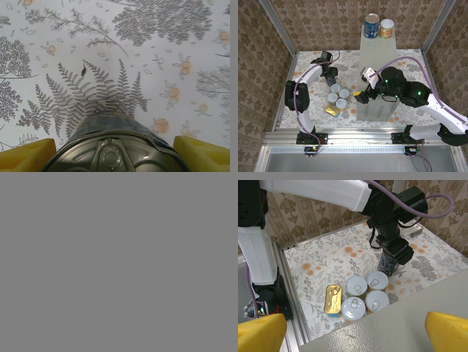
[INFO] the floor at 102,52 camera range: 187 mm
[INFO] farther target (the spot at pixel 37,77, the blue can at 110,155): the spot at pixel 37,77
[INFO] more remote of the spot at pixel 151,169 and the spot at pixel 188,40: the spot at pixel 188,40
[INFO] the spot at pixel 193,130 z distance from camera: 194 mm
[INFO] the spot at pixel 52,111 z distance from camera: 184 mm
